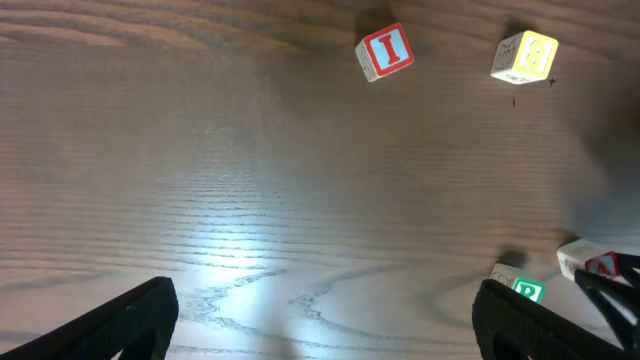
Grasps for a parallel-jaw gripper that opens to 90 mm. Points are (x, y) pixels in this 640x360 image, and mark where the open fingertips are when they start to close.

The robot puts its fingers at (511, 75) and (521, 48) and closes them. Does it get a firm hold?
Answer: No

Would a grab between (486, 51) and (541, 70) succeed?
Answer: Yes

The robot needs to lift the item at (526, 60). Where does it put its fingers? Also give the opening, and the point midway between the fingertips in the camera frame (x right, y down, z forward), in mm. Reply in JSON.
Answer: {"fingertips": [[470, 53], [556, 72]], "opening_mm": 79, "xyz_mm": [158, -96, 265]}

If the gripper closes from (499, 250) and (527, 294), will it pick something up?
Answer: Yes

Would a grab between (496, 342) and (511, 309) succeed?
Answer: No

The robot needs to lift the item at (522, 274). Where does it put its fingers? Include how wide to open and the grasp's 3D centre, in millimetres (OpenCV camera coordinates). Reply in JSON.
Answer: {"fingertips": [[503, 291], [518, 255]], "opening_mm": 36, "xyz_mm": [172, 85, 295]}

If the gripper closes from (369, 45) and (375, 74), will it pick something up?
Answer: No

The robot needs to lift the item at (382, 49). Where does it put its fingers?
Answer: [[367, 25], [392, 88]]

